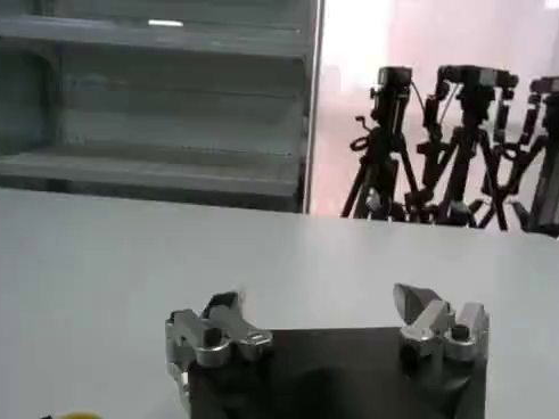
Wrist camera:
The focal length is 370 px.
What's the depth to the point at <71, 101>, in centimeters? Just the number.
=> 138.1
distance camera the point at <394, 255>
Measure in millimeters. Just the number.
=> 458
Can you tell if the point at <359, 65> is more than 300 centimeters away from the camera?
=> No
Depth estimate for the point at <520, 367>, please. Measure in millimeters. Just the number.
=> 273
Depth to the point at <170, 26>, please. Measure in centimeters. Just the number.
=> 129.1
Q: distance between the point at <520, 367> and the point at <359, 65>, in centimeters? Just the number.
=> 121.2
